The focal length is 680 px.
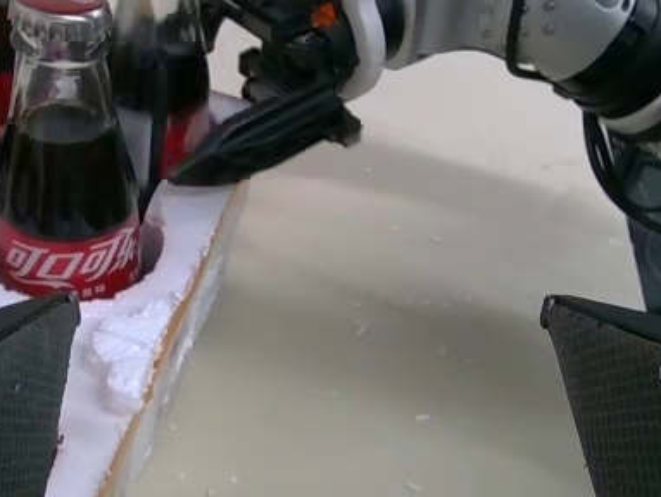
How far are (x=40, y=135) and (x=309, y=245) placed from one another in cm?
22.5

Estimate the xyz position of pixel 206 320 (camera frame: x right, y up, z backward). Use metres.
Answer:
(-0.063, -0.037, -0.344)

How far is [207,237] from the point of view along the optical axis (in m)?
0.252

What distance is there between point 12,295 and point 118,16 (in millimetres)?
115

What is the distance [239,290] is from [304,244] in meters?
0.060

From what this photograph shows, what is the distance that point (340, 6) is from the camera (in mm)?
293

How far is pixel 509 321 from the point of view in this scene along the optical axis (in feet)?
1.310

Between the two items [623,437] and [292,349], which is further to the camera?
[292,349]

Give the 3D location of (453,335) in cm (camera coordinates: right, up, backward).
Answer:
(6.6, -4.8, -38.0)

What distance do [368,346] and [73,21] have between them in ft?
0.748

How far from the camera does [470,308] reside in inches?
15.77

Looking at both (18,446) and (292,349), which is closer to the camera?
(18,446)

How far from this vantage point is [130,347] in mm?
200

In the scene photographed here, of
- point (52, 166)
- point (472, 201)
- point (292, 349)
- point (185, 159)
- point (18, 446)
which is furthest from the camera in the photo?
point (472, 201)

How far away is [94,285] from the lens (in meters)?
0.225

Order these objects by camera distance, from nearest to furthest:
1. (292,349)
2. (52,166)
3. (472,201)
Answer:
(52,166) → (292,349) → (472,201)

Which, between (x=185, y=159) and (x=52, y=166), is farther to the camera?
(x=185, y=159)

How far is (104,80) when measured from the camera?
20.2 cm

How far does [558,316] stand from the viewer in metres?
0.103

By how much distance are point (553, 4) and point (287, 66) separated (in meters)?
0.122

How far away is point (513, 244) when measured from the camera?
18.12 inches

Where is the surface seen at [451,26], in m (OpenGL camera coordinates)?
(0.055, 0.103, -0.328)

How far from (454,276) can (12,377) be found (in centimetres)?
36.2
